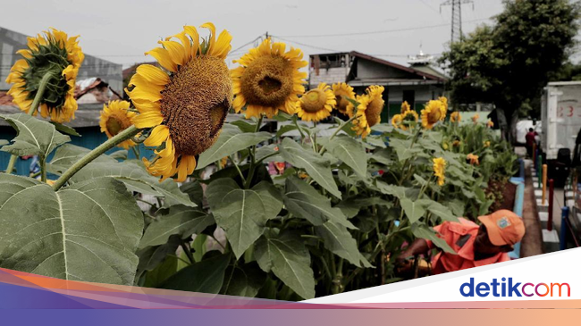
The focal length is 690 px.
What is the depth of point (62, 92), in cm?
211.5
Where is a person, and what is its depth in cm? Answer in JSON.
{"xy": [471, 242], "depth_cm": 365.0}
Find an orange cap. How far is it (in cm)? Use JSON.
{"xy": [503, 227], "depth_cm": 341.3}
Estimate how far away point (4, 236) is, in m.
1.49
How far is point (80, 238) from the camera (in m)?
1.51
